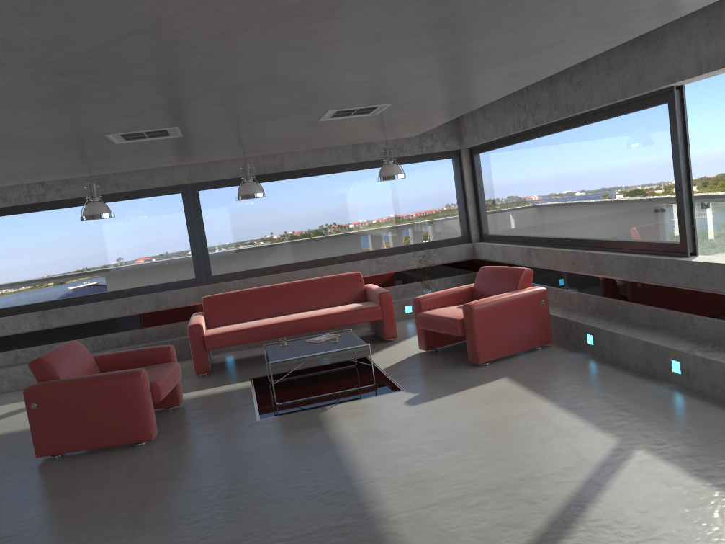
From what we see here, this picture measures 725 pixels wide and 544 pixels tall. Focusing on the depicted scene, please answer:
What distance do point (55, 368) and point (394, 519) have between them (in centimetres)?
358

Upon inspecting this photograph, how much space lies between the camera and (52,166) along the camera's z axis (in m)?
6.49

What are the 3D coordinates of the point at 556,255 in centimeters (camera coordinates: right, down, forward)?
(234, -20, 767)

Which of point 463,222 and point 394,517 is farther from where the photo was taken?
point 463,222

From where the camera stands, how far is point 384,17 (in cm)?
286

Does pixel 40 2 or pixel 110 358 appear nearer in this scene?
pixel 40 2

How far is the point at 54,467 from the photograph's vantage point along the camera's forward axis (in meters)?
5.38

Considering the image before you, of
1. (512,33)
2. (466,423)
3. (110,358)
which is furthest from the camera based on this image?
(110,358)

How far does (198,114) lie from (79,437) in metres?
3.01

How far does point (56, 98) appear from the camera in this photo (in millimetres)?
3534

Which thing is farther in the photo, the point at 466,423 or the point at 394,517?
the point at 466,423

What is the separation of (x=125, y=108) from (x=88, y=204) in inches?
147

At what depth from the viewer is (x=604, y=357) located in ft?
20.7

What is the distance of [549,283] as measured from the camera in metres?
7.95

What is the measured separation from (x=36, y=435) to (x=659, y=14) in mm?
5674

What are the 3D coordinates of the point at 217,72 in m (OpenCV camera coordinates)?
(-0.78, -1.08, 3.45)

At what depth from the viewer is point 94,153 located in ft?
19.6

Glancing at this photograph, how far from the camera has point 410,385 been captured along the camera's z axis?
6.31 m

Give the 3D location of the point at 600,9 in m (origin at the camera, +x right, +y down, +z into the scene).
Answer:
(1.22, -1.34, 3.25)

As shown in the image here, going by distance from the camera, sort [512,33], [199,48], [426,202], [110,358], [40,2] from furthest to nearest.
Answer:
[426,202], [110,358], [512,33], [199,48], [40,2]

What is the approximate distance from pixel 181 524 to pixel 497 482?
200 cm

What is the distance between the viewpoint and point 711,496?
348 centimetres

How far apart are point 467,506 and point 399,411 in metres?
1.87
